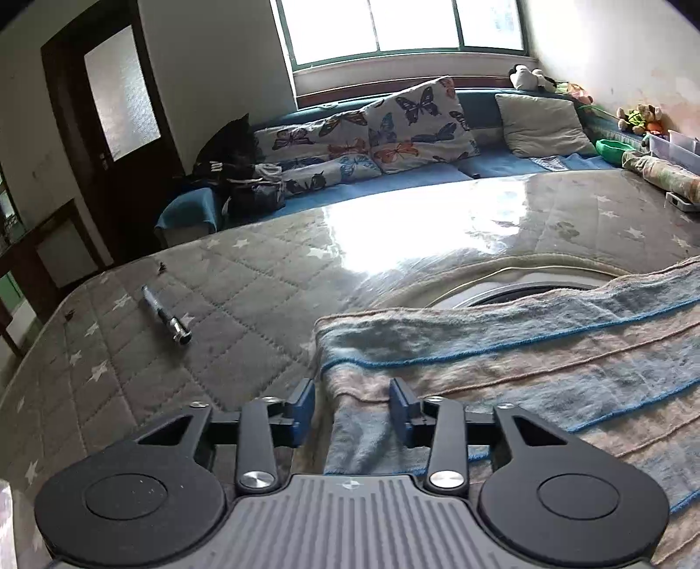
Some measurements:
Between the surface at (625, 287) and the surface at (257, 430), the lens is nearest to the surface at (257, 430).
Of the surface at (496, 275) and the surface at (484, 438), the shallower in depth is the surface at (484, 438).
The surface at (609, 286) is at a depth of 19.6 cm.
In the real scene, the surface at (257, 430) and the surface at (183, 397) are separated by 14.5 cm, point to point.
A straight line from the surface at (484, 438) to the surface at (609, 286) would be 19.8 cm long.
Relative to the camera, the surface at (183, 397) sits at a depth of 19.4 cm.
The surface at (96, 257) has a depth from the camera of 195.1 cm.
